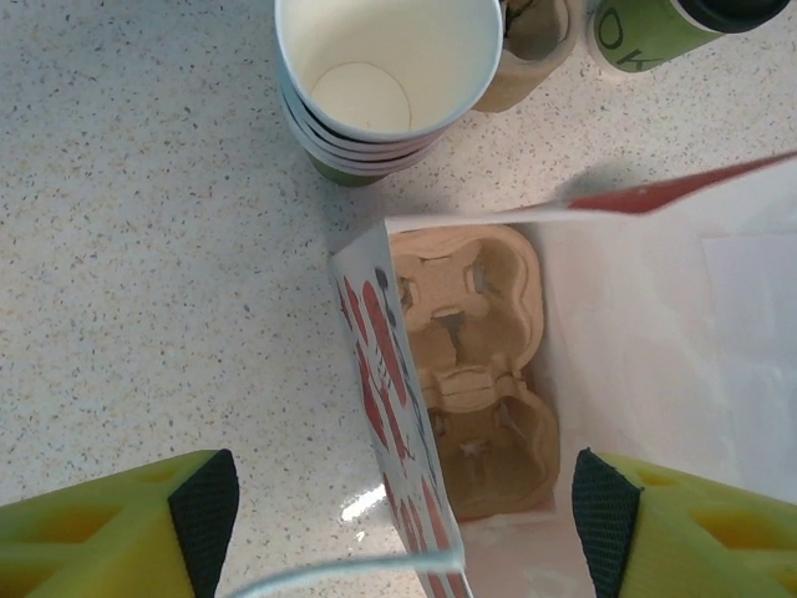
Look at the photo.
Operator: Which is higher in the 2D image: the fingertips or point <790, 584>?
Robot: In the 2D image, the fingertips appear higher than point <790, 584>.
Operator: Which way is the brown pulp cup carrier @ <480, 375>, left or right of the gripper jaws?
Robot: Hmm, right.
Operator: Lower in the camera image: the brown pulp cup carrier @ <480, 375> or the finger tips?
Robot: The finger tips are lower in the camera image.
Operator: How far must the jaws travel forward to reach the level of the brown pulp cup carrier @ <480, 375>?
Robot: 0.178 meters from the fingertips.
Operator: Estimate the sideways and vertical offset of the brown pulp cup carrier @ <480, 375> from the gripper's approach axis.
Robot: Move 0.046 meters to the right and 0.106 meters down.
